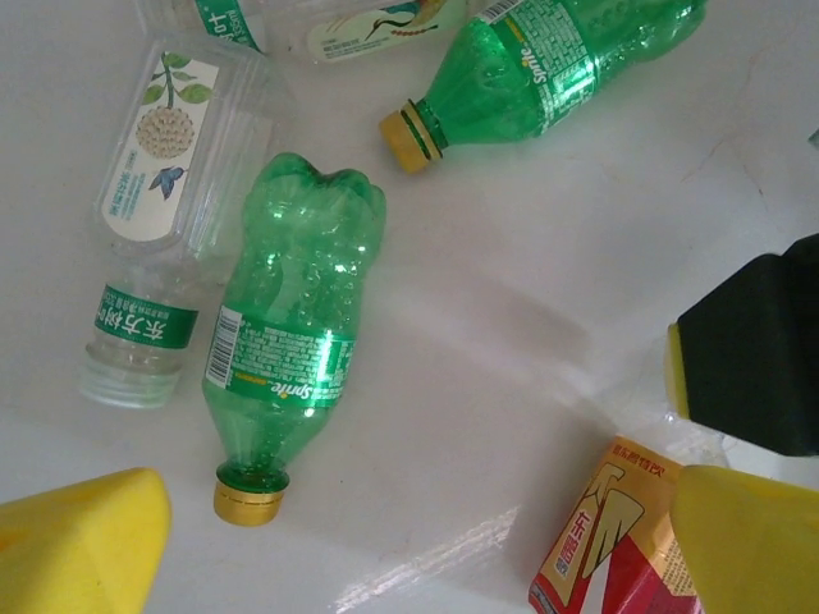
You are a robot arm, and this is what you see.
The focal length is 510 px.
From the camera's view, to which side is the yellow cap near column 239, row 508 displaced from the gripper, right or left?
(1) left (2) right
1
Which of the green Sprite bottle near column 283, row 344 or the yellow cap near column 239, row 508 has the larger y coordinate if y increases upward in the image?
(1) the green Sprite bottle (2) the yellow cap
1
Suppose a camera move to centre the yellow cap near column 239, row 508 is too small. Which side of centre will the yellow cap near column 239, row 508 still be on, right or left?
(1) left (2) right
1
